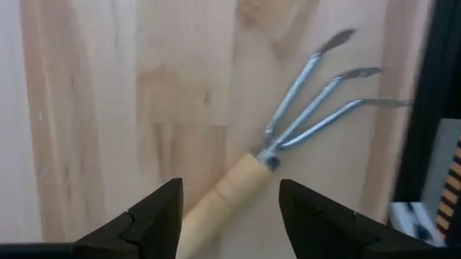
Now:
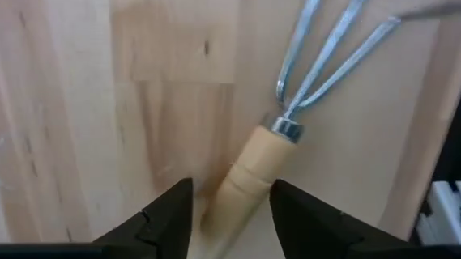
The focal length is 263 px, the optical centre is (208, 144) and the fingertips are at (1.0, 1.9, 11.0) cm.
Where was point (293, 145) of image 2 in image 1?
[271, 173]
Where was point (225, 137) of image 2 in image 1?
[220, 164]
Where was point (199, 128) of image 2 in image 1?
[200, 158]
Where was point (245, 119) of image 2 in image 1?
[235, 151]
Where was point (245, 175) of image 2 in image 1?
[230, 189]
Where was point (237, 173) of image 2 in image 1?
[225, 187]
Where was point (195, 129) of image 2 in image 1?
[197, 159]
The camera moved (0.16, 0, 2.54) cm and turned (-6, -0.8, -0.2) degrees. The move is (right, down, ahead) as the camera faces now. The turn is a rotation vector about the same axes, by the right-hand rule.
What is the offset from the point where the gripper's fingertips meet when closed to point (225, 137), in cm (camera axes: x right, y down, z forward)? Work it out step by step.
Match in image 1: (220, 164)
Lens distortion: small
Corrected for the turn = (220, 164) rotated by (6, 0.8, 0.2) degrees = (224, 136)
Disparity in x = 224 - 225 = -1 px, too small to triangulate
Estimated depth ≈ 9.3 cm
Right of the camera = (x - centre x) · depth / focal length = (225 - 208) · 9.3 / 263 = 0.6 cm
Down from the camera = (y - centre y) · depth / focal length = (137 - 144) · 9.3 / 263 = -0.2 cm
From the fingertips = (right, down, depth) - fingertips = (0.6, -0.2, 9.3) - (1.0, 1.9, 11.0) = (-0.4, -2.1, -1.7) cm
Between the fingers? no
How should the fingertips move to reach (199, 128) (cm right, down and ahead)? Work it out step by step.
Match in image 1: (200, 158)
Lens distortion: small
Corrected for the turn = (200, 158) rotated by (6, 0.8, 0.2) degrees = (204, 130)
Disparity in x = 204 - 199 = 5 px, too small to triangulate
Estimated depth ≈ 9.1 cm
Right of the camera = (x - centre x) · depth / focal length = (199 - 208) · 9.1 / 263 = -0.3 cm
Down from the camera = (y - centre y) · depth / focal length = (128 - 144) · 9.1 / 263 = -0.6 cm
From the fingertips = (right, down, depth) - fingertips = (-0.3, -0.6, 9.1) - (1.0, 1.9, 11.0) = (-1.3, -2.5, -1.9) cm
Between the fingers? no
